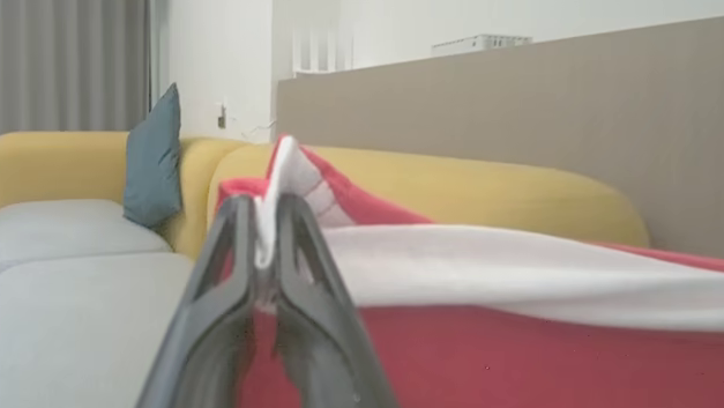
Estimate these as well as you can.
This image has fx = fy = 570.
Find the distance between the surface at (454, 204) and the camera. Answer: around 81 cm
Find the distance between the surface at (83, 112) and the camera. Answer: around 338 cm
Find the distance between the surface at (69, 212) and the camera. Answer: around 207 cm
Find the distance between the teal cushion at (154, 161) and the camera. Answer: around 183 cm
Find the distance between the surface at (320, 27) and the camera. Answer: around 203 cm
